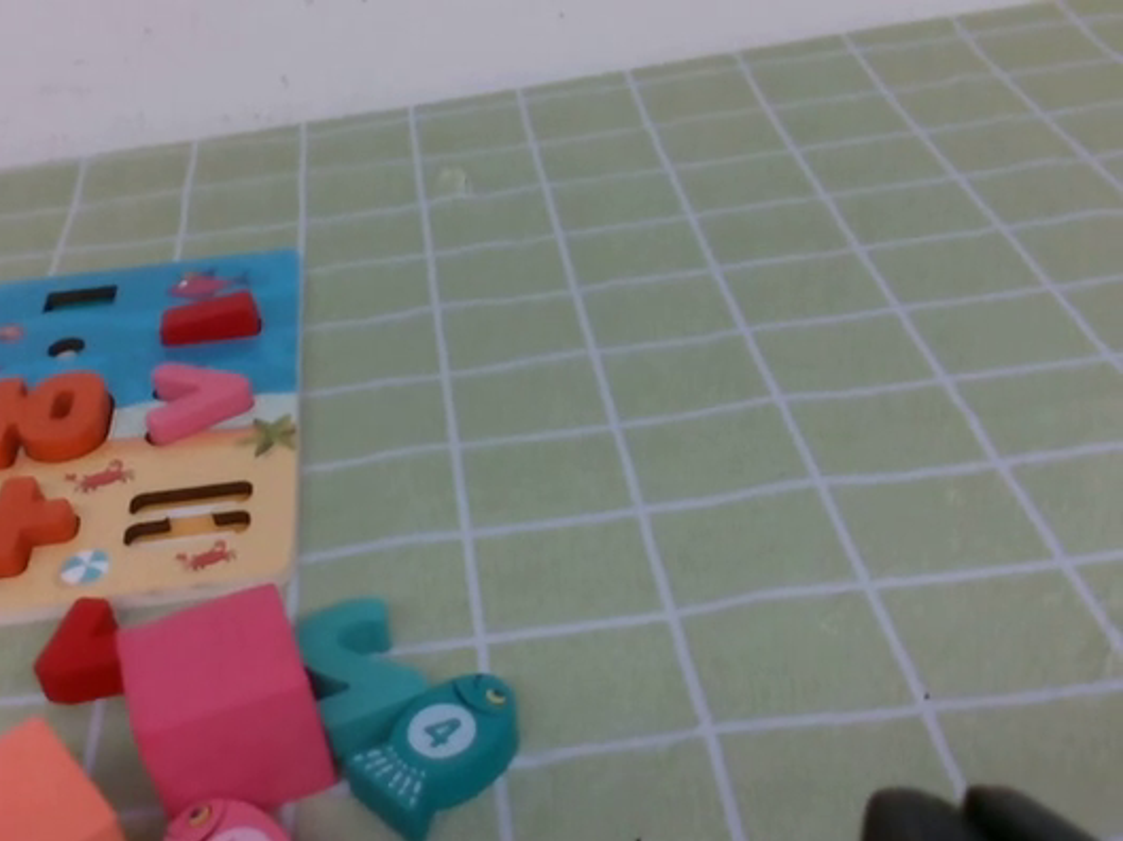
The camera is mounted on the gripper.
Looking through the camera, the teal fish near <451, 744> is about 0.225 m away.
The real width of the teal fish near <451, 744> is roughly 0.020 m.
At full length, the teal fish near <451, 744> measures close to 0.034 m.
